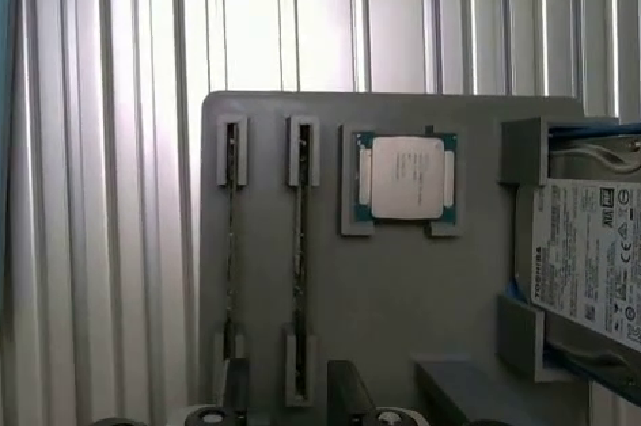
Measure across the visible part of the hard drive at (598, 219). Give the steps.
Real size ≈ 10.6 cm
Edge pixels: (598, 126), (598, 380)
Size in the image = 380 - 126 = 254 px
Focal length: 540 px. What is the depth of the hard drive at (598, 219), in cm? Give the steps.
Distance = focal length · real size / size in the image = 540 · 10.6 / 254 = 22.5 cm
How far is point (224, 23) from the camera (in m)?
0.296
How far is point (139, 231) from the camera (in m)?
0.295
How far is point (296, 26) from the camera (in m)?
0.296
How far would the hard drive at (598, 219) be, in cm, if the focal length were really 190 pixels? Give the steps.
Distance = focal length · real size / size in the image = 190 · 10.6 / 254 = 7.9 cm
